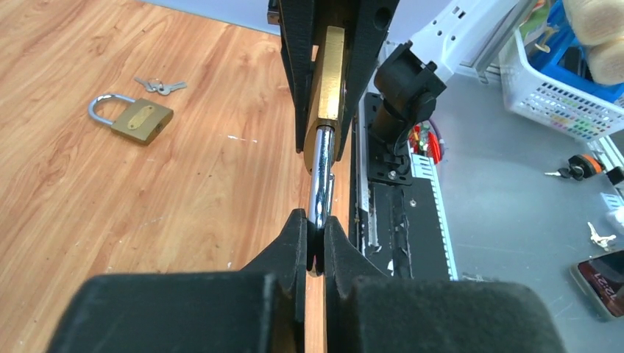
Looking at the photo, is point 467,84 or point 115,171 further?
point 467,84

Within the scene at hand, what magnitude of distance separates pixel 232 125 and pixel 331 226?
39.1cm

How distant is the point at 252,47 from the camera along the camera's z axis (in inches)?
23.43

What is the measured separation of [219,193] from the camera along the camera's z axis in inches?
15.87

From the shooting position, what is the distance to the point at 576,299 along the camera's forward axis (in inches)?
16.92

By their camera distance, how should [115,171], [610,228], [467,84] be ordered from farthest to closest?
[467,84]
[610,228]
[115,171]

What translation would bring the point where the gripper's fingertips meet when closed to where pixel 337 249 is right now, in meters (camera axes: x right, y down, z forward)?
(0.007, 0.003, -0.053)

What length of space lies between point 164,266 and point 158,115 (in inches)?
8.33

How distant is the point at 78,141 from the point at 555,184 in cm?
74.8

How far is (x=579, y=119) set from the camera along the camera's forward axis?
1.996ft

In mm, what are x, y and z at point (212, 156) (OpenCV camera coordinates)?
(-144, -32, 433)

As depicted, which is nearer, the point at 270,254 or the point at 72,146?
the point at 270,254

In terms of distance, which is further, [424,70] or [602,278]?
[602,278]

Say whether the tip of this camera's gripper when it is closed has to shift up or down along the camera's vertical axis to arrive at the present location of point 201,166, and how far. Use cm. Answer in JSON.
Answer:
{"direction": "up", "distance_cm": 3.6}

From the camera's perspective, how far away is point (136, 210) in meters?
0.36

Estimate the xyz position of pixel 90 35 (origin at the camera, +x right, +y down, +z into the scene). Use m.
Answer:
(-0.372, -0.237, 0.515)

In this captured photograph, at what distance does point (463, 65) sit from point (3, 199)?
83.8cm

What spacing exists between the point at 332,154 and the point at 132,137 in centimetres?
37.7

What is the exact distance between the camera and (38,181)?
0.36 metres

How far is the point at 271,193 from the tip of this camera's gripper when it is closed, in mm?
278

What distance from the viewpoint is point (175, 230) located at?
1.189 ft

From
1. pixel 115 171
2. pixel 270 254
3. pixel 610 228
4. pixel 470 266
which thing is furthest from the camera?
pixel 610 228

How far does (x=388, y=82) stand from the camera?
425 mm

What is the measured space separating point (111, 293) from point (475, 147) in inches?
24.61

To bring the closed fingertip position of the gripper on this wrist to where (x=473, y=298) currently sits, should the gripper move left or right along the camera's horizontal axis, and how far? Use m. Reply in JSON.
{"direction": "right", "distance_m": 0.017}

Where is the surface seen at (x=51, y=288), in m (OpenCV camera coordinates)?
(-0.256, 0.105, 0.302)

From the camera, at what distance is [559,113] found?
613 millimetres
